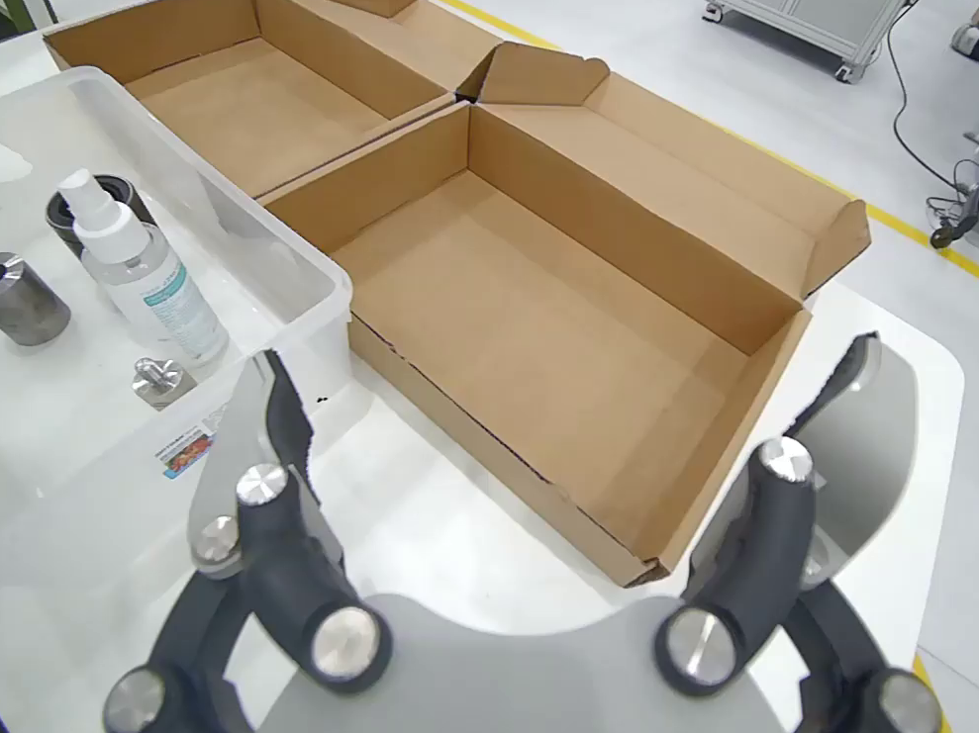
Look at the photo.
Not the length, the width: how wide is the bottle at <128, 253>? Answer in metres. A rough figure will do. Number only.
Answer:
0.04
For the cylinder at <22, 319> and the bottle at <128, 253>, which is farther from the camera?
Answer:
cylinder
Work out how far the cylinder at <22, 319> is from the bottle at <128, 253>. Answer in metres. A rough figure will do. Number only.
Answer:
0.13
